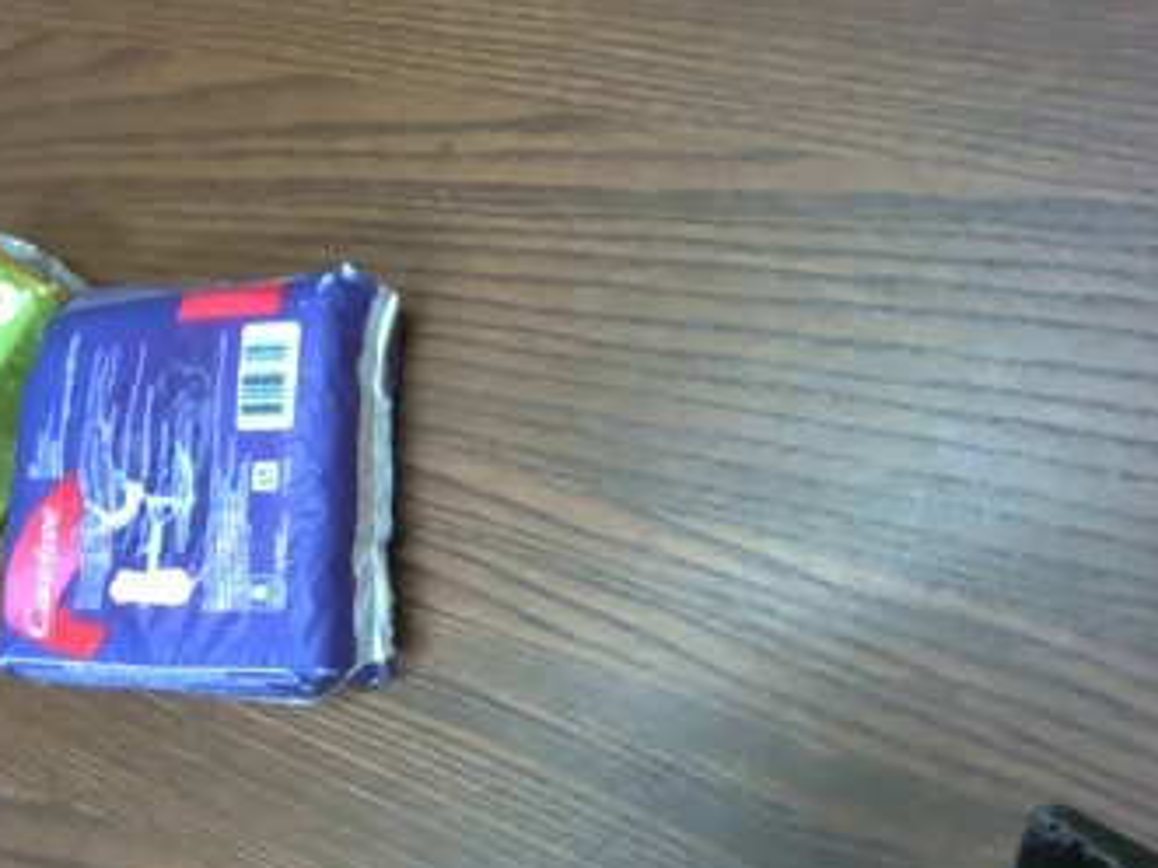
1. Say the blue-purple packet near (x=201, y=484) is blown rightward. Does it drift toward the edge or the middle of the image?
the middle
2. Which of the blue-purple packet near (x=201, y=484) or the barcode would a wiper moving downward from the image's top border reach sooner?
the barcode
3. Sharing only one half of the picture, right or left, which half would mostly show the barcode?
left
